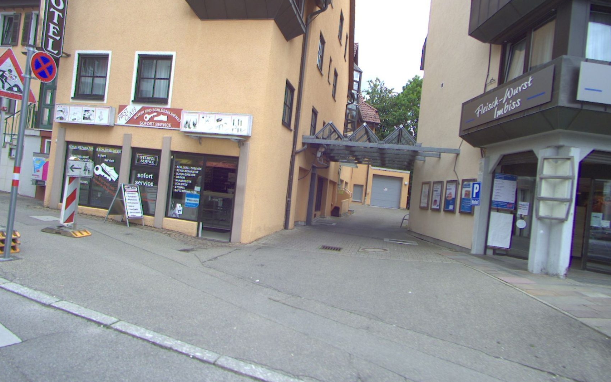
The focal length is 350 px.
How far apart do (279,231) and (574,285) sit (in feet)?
23.4

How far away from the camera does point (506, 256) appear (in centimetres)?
911

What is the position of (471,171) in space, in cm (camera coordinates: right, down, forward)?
(473, -53, 1020)

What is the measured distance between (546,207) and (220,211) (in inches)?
424

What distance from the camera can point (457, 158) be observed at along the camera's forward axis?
1107 cm

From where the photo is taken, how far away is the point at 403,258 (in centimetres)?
816

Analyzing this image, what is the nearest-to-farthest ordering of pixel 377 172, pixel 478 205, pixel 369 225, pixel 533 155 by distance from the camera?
1. pixel 533 155
2. pixel 478 205
3. pixel 369 225
4. pixel 377 172

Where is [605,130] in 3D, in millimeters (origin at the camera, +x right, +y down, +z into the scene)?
(5535, -1083, 6687)

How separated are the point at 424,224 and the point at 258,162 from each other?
718 cm

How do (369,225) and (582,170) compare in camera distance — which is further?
(369,225)

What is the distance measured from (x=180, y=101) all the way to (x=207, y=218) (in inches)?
156

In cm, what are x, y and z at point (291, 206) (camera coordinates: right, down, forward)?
(-47, 50, 1165)

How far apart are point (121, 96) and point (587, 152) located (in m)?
11.0

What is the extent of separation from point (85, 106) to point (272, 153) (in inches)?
211

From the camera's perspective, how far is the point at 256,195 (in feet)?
28.9

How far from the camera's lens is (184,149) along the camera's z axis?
30.2 ft

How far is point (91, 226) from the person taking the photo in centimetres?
806

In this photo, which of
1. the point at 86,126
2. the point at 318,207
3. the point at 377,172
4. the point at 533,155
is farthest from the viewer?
the point at 377,172

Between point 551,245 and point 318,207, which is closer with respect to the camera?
point 551,245

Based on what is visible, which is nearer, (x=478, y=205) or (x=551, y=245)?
(x=551, y=245)

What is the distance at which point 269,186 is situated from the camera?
381 inches

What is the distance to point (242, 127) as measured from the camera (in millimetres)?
8681

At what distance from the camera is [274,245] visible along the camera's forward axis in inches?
347
